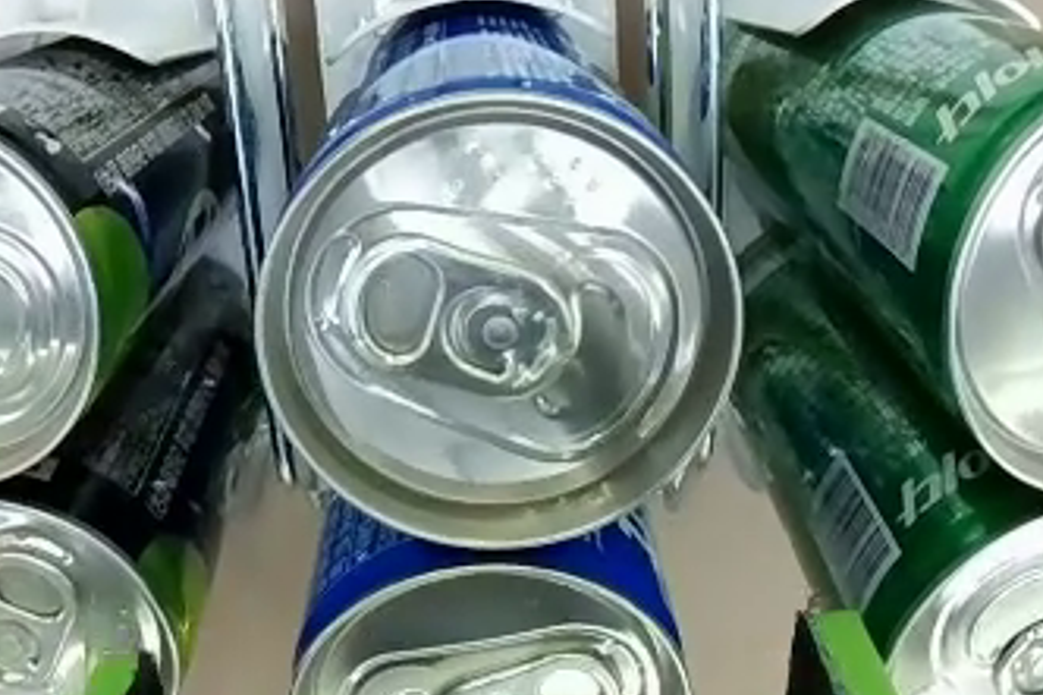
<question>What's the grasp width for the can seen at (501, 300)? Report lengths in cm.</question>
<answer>5.1</answer>
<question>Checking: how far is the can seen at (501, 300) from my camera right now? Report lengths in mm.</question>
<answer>119</answer>
